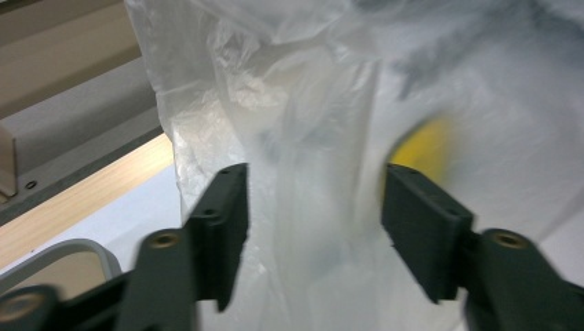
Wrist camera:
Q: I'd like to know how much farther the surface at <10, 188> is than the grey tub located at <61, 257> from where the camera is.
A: About 1163 mm.
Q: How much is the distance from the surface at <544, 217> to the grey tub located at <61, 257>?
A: About 382 mm.
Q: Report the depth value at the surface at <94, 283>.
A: About 229 mm.
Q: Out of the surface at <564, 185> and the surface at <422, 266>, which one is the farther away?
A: The surface at <564, 185>.
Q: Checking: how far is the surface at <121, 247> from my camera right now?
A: About 303 mm.
